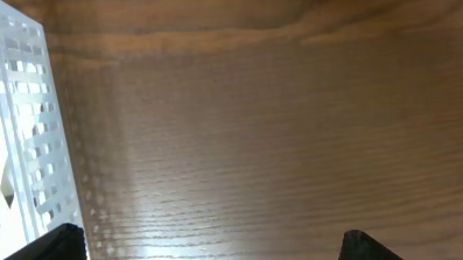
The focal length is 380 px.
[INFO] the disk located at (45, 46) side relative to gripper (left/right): not visible
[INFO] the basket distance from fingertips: 17 centimetres
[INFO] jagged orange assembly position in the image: jagged orange assembly not found
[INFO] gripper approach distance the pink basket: can't see any pink basket
